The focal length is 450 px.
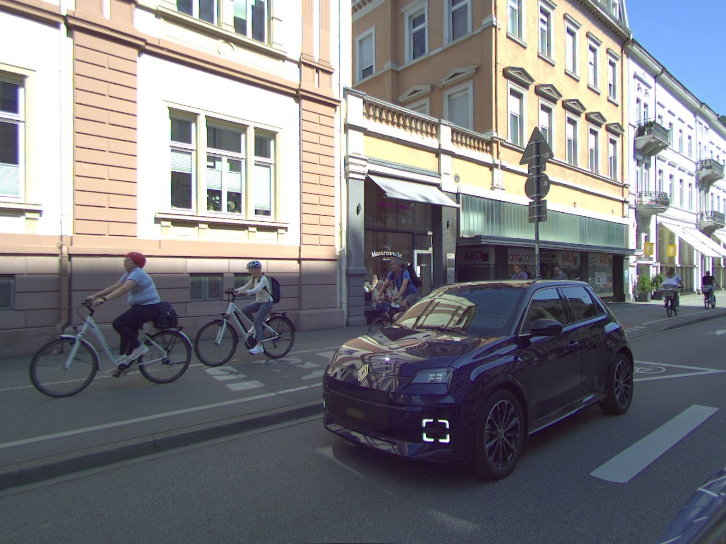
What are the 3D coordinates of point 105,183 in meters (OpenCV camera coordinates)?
(-4.92, -1.63, 8.43)

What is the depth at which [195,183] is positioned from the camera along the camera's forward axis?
982 centimetres

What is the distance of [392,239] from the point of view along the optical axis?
1754cm

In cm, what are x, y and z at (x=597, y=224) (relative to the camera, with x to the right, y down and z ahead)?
(1171, -227, 2284)

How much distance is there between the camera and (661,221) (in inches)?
1176

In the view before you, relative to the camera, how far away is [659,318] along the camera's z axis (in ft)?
51.6

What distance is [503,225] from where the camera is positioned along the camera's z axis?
1726 centimetres

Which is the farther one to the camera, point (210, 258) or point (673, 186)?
point (673, 186)

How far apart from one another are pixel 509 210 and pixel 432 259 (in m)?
4.37

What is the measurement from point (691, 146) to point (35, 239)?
138 feet

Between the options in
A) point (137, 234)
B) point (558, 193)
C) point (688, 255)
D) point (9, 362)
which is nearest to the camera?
point (9, 362)

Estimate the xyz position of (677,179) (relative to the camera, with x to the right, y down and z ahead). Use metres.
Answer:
(22.41, -6.36, 32.70)

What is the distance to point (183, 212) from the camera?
9.70m

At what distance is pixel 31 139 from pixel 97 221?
65.9 inches

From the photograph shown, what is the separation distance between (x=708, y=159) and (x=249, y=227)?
4015cm

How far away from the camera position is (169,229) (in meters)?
9.36

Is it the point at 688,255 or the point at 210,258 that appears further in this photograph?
the point at 688,255

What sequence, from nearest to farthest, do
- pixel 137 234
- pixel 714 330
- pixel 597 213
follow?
1. pixel 137 234
2. pixel 714 330
3. pixel 597 213

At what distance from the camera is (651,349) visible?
32.1 ft

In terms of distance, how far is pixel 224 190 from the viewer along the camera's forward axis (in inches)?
407

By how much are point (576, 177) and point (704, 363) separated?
15660 mm

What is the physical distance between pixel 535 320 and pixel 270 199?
7816 mm

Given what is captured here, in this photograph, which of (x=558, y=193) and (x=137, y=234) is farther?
(x=558, y=193)
